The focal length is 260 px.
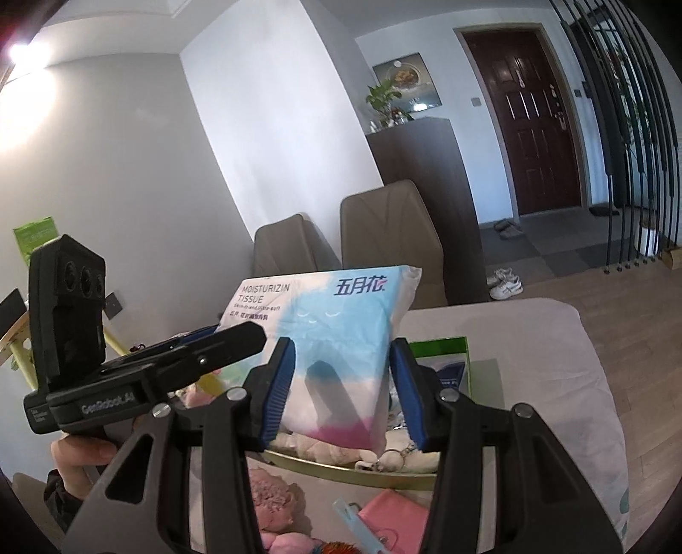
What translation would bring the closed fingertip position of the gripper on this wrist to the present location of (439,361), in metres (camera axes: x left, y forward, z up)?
(-0.142, 0.224, -0.085)

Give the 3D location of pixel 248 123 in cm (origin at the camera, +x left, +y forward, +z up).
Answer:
(50.6, 117.2, 83.5)

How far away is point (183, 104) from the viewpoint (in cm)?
109.4

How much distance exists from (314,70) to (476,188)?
1.90 metres

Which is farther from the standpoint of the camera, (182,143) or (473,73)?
(473,73)

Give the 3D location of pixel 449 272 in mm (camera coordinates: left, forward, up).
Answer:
(-535, 1234, 29)

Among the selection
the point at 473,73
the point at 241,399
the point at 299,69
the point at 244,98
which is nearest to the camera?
the point at 241,399

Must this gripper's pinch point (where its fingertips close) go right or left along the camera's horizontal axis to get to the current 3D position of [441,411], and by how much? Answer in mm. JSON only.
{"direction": "right", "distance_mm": 29}

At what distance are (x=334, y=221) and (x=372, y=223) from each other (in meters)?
0.23

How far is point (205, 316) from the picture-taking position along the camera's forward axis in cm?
117.6

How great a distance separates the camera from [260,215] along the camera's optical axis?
4.745 feet

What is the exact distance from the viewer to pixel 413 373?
86 mm

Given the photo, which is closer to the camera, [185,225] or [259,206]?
[185,225]

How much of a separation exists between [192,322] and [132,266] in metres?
0.40

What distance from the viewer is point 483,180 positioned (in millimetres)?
2120

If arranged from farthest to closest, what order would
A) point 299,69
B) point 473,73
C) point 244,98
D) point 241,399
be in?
point 473,73, point 244,98, point 299,69, point 241,399

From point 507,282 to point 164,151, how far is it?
213.7 cm

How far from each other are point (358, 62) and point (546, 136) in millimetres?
1987

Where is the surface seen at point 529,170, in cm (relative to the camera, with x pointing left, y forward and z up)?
(-187.2, 196.6, 107.9)

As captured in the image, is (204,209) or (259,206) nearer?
(204,209)

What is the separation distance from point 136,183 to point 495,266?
7.517 feet

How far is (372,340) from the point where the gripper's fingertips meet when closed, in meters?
0.02

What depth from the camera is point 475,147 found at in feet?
6.54

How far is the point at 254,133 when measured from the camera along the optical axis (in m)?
1.19

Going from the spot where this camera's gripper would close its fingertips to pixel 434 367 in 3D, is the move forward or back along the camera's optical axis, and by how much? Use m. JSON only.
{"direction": "forward", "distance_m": 0.218}

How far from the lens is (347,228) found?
3.909 ft

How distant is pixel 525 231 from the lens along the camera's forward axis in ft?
6.48
